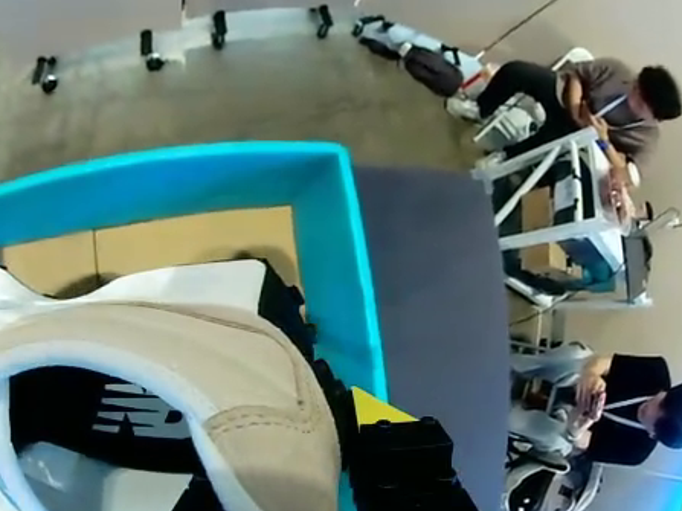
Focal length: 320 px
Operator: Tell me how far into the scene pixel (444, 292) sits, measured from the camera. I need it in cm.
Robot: 41.2
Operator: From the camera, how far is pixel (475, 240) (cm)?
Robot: 44.5
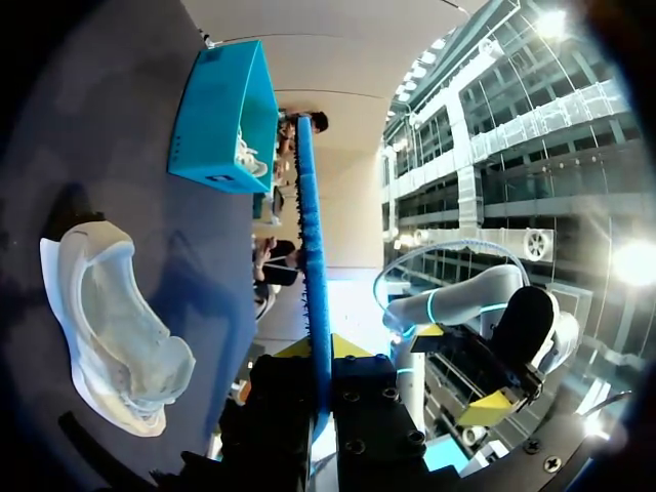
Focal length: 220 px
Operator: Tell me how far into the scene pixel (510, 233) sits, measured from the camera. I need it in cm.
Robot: 307.6
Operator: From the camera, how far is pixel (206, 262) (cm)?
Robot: 49.7
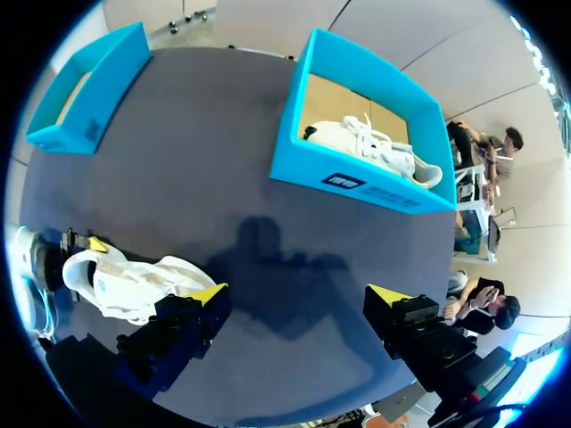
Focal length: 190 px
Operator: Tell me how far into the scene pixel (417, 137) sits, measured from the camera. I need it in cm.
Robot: 41.0
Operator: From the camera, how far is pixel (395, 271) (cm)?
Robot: 39.7
